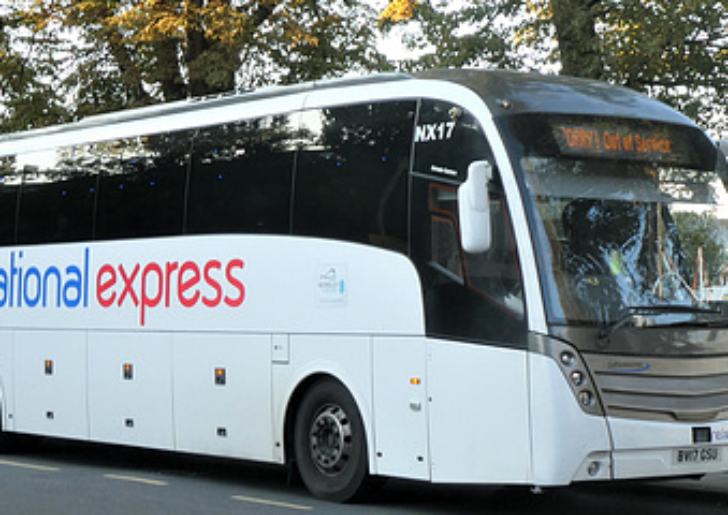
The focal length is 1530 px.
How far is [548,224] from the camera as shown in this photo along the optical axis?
12.0 metres

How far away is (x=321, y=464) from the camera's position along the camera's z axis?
45.4 ft

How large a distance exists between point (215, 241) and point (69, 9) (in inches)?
442

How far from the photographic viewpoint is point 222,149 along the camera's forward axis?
15312mm

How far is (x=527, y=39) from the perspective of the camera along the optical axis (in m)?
20.1

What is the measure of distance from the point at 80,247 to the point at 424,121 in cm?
583

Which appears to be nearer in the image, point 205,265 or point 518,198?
point 518,198

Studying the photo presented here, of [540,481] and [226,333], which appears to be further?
[226,333]

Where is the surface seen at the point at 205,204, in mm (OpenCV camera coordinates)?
(-1604, -532, 15441)

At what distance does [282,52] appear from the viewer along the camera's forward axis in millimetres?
24156

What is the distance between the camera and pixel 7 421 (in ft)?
60.8

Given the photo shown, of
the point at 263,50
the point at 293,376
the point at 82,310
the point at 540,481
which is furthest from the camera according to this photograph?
the point at 263,50

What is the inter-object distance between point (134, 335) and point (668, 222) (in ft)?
21.1

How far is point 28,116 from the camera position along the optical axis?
2653cm

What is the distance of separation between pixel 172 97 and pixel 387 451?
1340 cm

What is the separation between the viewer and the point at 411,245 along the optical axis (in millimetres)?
12887

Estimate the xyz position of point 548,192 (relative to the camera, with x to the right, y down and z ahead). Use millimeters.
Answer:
(1459, -518, 12104)

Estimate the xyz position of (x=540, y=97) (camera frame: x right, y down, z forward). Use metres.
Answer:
(1.46, -1.32, 12.66)

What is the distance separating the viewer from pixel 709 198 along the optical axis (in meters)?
12.9

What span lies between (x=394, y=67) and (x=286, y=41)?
1710 millimetres

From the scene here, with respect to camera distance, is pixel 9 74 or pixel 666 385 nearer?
pixel 666 385

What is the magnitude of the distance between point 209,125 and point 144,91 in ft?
32.8

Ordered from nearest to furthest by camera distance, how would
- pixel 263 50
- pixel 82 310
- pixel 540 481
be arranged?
pixel 540 481
pixel 82 310
pixel 263 50
